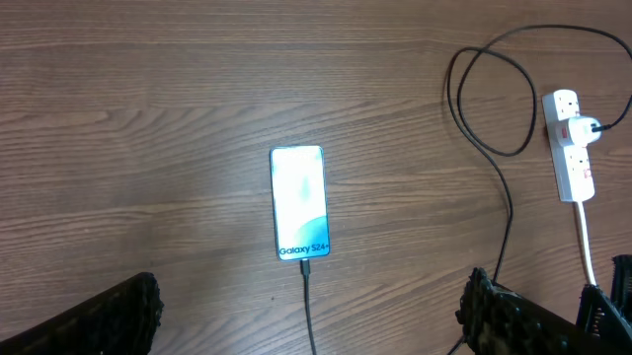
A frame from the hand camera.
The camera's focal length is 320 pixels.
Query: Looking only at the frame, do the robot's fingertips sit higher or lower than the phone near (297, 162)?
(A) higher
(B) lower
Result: B
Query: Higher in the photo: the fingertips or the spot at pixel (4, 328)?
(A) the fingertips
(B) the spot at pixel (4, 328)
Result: A
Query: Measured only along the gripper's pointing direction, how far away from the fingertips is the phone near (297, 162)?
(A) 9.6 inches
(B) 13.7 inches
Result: B
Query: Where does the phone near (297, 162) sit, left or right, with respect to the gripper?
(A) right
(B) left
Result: B
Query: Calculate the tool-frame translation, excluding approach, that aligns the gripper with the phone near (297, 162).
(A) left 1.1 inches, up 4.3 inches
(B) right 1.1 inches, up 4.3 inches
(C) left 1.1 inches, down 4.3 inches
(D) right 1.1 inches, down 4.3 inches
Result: C
